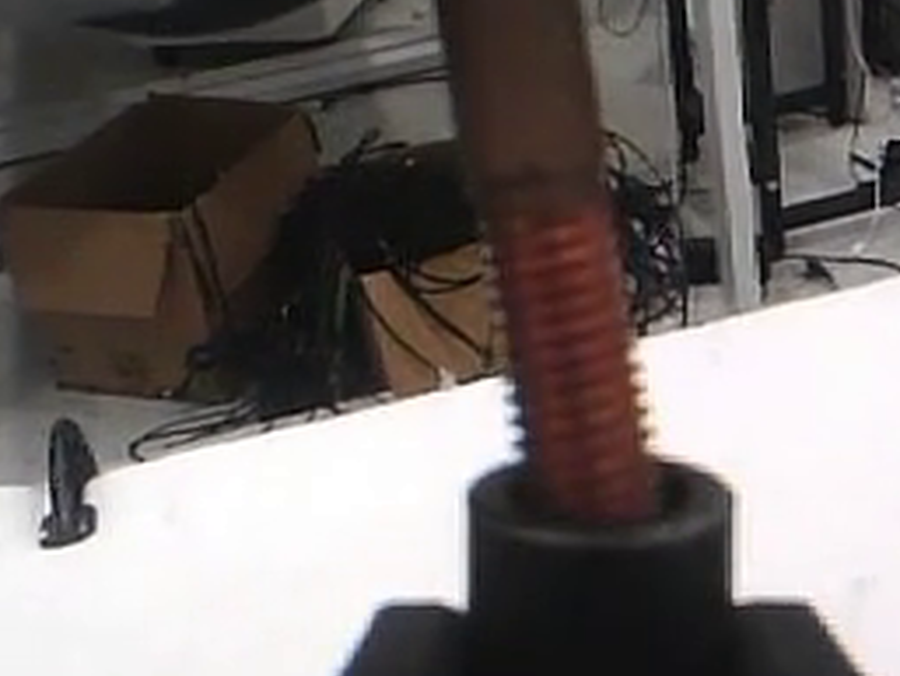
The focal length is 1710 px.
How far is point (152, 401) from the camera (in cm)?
212.7
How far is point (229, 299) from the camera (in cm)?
208.4
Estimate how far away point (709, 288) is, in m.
2.18
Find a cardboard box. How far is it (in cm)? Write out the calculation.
Position in the image: (138, 239)
Edges: (36, 329), (314, 140)
Size in the image = sqrt((314 - 36)^2 + (329 - 140)^2) = 336 px
Real size ≈ 42.3 cm
Depth = focal length * real size / size in the image = 1710 * 42.3 / 336 = 215.3 cm
